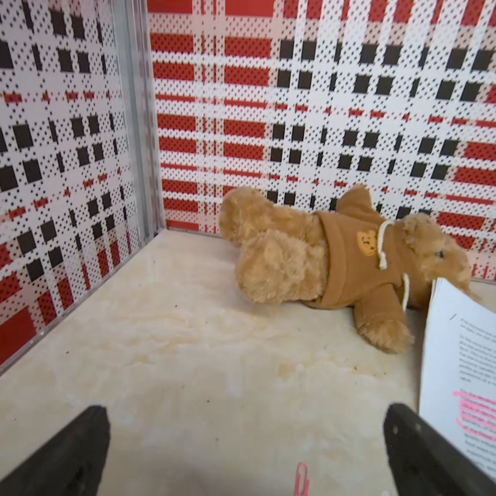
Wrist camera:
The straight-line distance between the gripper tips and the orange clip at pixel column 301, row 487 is 5.8 in.
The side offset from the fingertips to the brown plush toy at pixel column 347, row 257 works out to 4.5 in to the right.
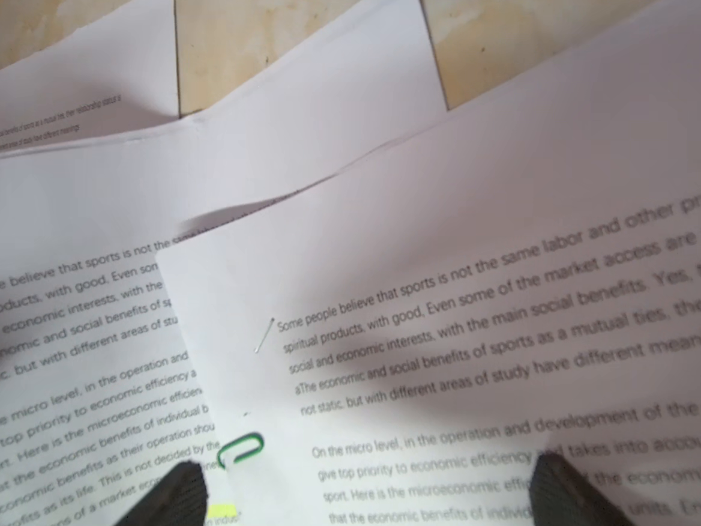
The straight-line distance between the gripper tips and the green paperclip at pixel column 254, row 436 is 2.5 in.
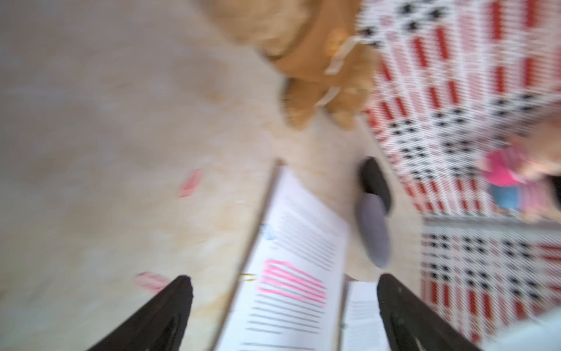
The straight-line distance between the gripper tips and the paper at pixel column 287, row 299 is 7.7 in.
